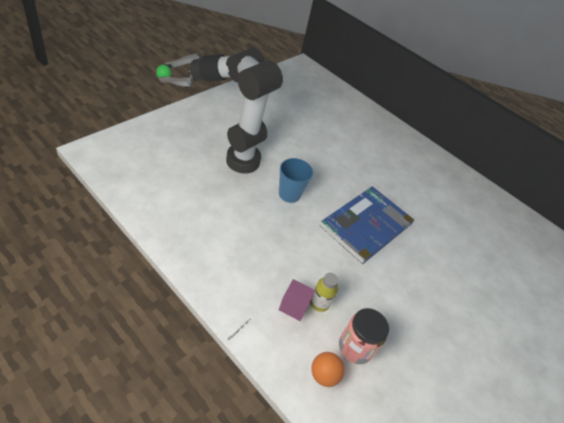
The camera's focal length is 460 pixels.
<question>Along the viewing direction, how far away is the cup at x=294, y=172?</question>
<answer>about 47.0 inches</answer>
<question>How far from the camera would you say the bottle at x=325, y=292 is?</question>
<answer>about 37.4 inches</answer>
<question>Guess how far the spot at x=420, y=202 is from the lens.</question>
<answer>about 50.3 inches</answer>
<question>Estimate, in the real 3D scene, the distance from the bottle at x=325, y=292 to the jar at x=363, y=336.</question>
<answer>about 4.9 inches</answer>
<question>does the jar at x=363, y=336 exceed 20 inches in distance from the camera</question>
<answer>yes</answer>
